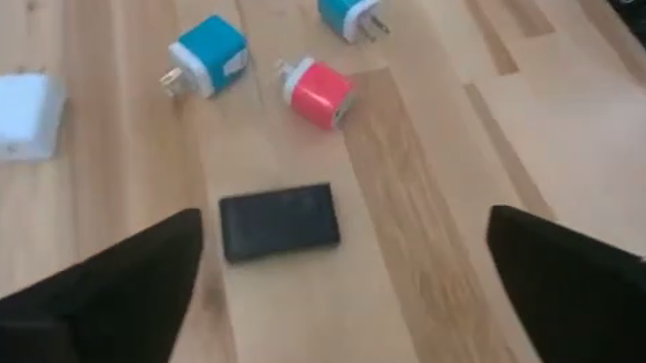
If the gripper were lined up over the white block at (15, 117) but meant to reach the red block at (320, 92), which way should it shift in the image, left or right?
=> Right
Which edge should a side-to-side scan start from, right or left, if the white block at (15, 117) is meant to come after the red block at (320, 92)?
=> Right
